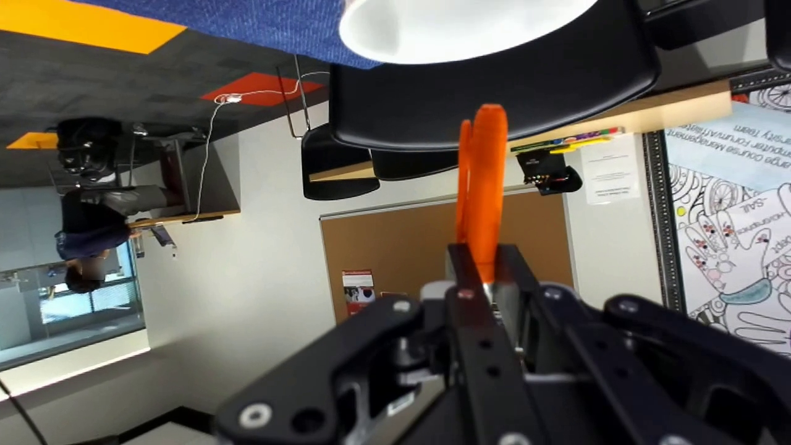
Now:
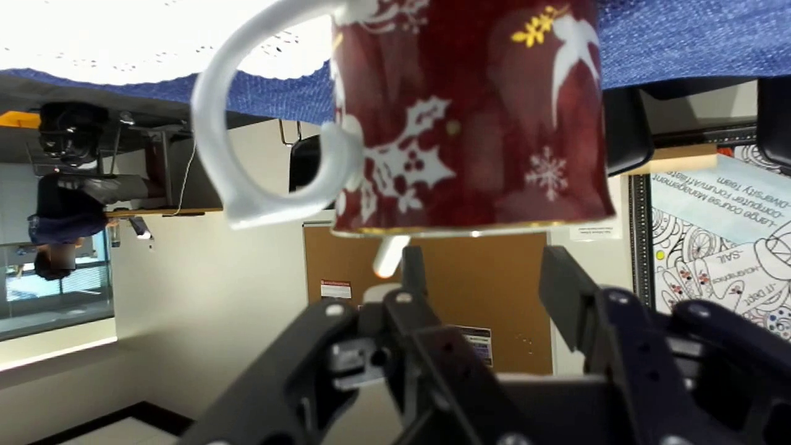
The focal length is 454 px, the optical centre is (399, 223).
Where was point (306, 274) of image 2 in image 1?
[327, 267]
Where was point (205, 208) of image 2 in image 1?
[223, 211]
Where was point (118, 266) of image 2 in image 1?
[145, 278]
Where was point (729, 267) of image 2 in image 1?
[753, 216]
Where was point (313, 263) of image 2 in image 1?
[332, 255]
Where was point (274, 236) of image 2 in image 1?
[293, 232]
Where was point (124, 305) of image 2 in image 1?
[154, 316]
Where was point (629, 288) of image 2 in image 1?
[652, 247]
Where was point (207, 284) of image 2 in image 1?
[232, 286]
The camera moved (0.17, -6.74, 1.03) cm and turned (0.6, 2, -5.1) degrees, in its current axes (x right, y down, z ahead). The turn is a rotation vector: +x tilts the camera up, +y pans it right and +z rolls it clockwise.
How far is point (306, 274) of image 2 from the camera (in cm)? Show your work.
Match in image 1: (327, 267)
Lens distortion: small
Corrected for the turn = (327, 267) rotated by (-0.6, -2, 5.1) degrees = (307, 265)
Disparity in y = 265 - 274 = -9 px, too small to triangulate
Estimated depth: about 327.9 cm
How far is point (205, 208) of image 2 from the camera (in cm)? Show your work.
Match in image 1: (223, 211)
Lens distortion: small
Corrected for the turn = (223, 211) rotated by (-0.6, -2, 5.1) degrees = (206, 199)
Disparity in y = 199 - 208 = -9 px, too small to triangulate
Estimated depth: about 364.6 cm
